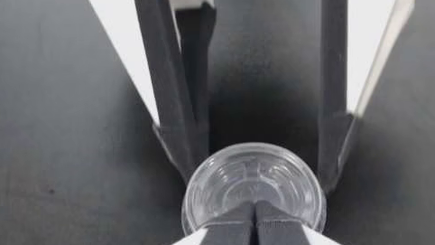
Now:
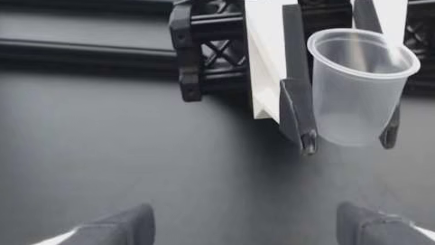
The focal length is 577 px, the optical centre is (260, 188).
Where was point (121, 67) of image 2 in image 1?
out of view
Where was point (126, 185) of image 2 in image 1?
out of view
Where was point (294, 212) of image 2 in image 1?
[274, 18]
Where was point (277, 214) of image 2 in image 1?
[246, 25]
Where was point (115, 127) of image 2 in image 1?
out of view
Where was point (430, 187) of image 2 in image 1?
out of view
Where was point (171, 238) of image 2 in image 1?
[67, 82]
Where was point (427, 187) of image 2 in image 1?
out of view
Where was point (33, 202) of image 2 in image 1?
out of view
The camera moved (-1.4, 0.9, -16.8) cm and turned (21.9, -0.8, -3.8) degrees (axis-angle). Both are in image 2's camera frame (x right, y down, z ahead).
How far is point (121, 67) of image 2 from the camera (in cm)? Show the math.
Same point in image 1: out of view, so can't triangulate
Depth by eye ≈ 61.6 cm
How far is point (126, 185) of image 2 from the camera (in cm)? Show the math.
Same point in image 1: out of view, so can't triangulate
Depth by eye ≈ 46.1 cm
